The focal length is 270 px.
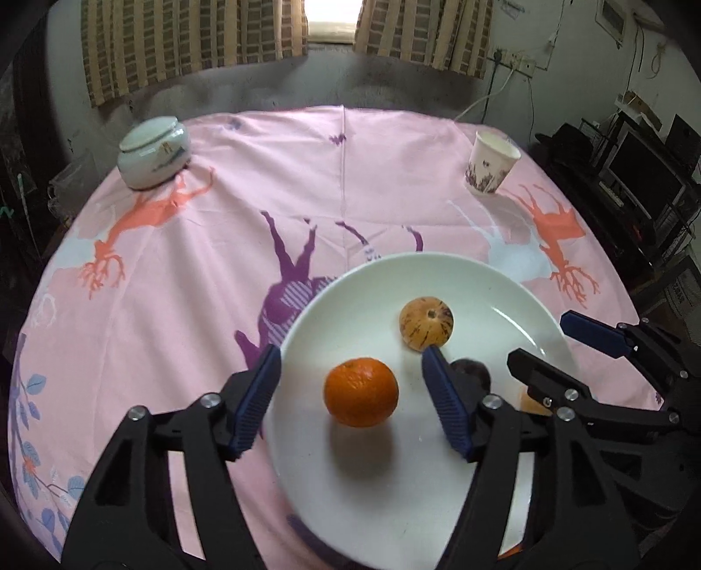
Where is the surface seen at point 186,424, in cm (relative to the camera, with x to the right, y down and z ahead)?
(-4.8, 4.3, 6.0)

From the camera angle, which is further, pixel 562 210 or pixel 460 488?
pixel 562 210

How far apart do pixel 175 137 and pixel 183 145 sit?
0.02m

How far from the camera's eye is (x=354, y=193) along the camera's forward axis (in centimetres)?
32.8

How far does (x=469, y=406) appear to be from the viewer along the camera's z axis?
0.07m

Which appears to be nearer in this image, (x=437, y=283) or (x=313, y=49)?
(x=437, y=283)

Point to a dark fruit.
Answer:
(473,371)

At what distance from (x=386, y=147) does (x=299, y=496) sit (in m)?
0.45

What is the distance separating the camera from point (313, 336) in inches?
7.23

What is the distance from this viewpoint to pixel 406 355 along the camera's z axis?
0.664 ft

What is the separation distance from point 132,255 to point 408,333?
31.3 cm

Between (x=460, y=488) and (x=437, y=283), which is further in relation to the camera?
(x=437, y=283)

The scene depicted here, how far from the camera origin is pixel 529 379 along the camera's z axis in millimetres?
106

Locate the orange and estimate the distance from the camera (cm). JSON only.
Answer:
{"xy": [361, 391], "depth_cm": 14.1}

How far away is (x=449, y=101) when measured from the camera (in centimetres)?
84.7

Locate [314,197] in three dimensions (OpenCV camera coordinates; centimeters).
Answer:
(-4.4, -9.9, 31.8)

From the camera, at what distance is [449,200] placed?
336 mm

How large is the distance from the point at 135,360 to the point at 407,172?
1.326ft

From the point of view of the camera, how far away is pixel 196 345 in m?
0.19
